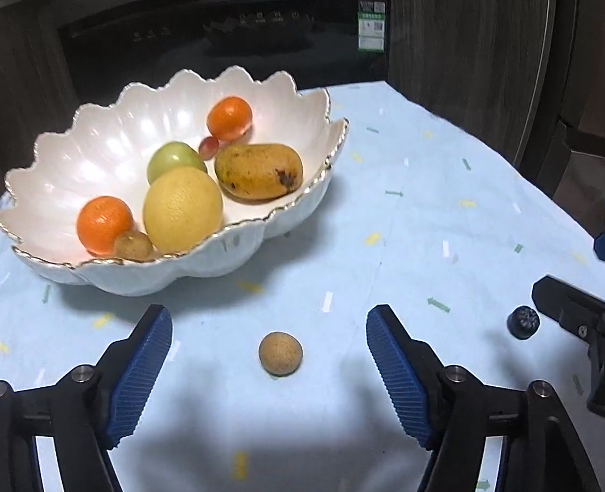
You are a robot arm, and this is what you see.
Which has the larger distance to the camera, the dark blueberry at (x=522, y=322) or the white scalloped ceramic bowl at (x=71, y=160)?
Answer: white scalloped ceramic bowl
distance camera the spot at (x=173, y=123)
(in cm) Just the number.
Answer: 31.4
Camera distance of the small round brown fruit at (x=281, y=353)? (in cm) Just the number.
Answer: 15.6
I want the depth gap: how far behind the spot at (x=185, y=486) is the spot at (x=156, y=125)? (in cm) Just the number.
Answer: 19.1
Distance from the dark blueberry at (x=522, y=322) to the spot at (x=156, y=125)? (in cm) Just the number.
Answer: 37.1
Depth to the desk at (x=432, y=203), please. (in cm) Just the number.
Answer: 25.4
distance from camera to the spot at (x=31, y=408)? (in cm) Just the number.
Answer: 5.3
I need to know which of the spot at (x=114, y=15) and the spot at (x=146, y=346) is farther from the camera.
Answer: spot at (x=114, y=15)
